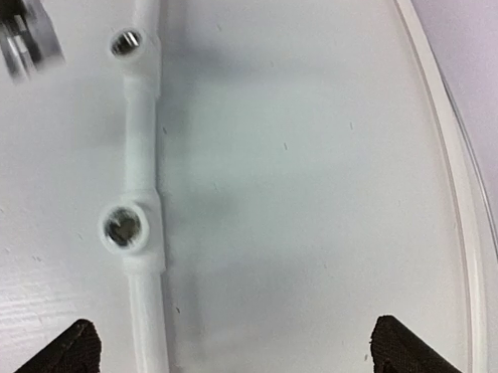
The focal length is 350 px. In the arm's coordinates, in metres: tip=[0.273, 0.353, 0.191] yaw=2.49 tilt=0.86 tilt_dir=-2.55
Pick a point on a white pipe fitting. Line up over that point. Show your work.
White pipe fitting: at (130, 228)
Where the gripper would land: (158, 301)
Error right in the picture ≈ -0.027 m
Error up in the picture ≈ 0.052 m
Picture right, in the arm's axes = (cos(yaw), sin(yaw)) = (cos(2.49), sin(2.49)) = (-0.795, 0.606)
Picture up, in the arm's axes = (-sin(yaw), cos(yaw)) = (-0.606, -0.795)
Move = error right × picture right + error up × picture up = -0.027 × (-0.795, 0.606) + 0.052 × (-0.606, -0.795) = (-0.010, -0.058) m
Target = tip + move = (0.273, 0.353) + (-0.010, -0.058) = (0.263, 0.295) m
Length of the move = √((-0.010)² + (-0.058)²) = 0.059 m
Lined up before moving (within 0.02 m)? 0.059 ≥ 0.02, so no
